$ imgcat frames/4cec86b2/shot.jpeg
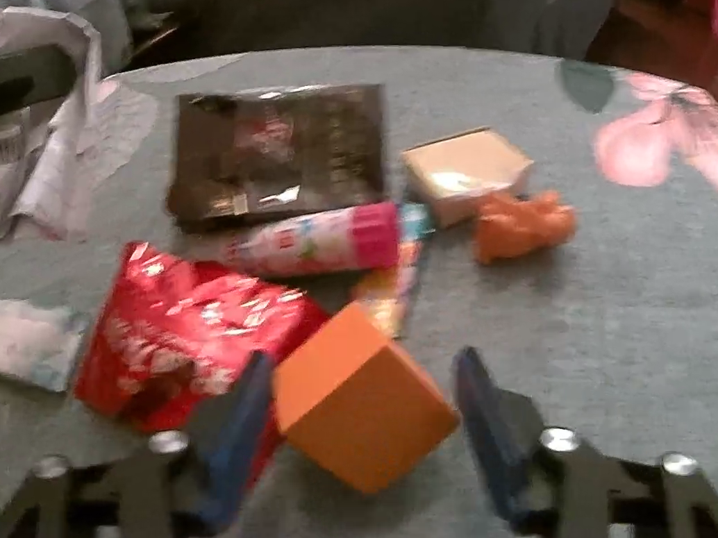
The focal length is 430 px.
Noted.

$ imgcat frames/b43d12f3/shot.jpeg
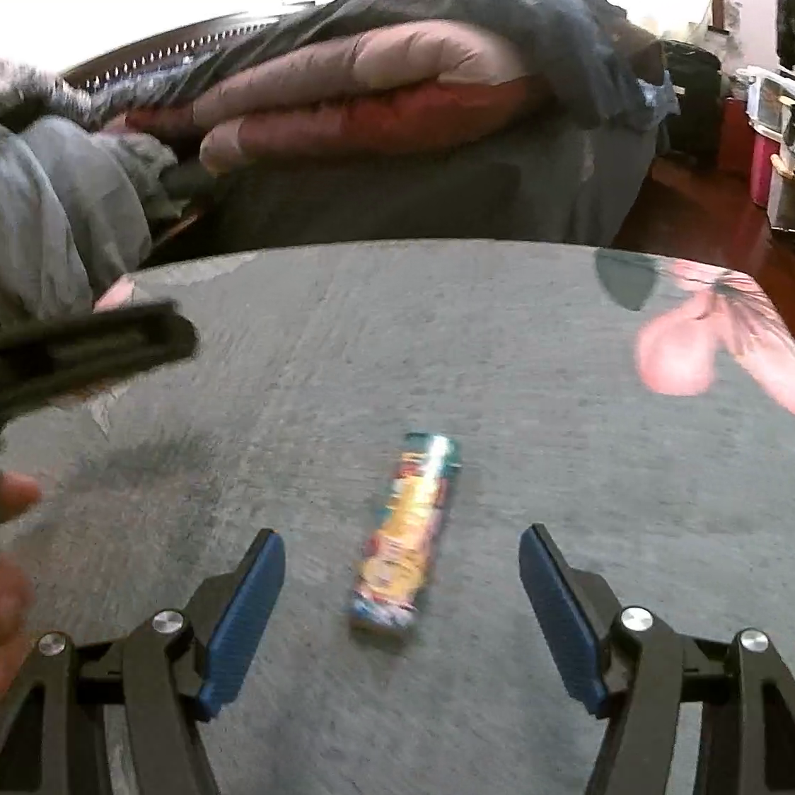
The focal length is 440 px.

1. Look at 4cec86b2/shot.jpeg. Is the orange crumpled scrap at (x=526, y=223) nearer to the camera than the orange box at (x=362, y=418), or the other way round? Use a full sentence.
Out of the orange box at (x=362, y=418) and the orange crumpled scrap at (x=526, y=223), closest to the camera is the orange box.
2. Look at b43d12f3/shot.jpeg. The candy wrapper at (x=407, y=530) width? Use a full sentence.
The real width of the candy wrapper at (x=407, y=530) is roughly 2.1 centimetres.
